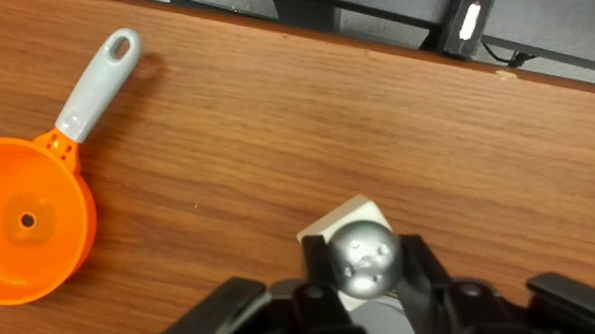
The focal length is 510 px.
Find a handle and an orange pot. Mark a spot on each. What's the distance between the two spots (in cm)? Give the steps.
Handle: pixel (108, 70), depth ≈ 25.7 cm
Orange pot: pixel (10, 215), depth ≈ 29.7 cm
Offset in the image plane ≈ 10.2 cm
Depth offset = 29.7 - 25.7 = 4.0 cm
Distance = sqrt(offset in the image plane^2 + depth offset^2) = sqrt(10.2^2 + 4.0^2) = 11.0 cm
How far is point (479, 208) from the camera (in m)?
0.27
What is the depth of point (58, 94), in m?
0.29
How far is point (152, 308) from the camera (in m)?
0.30
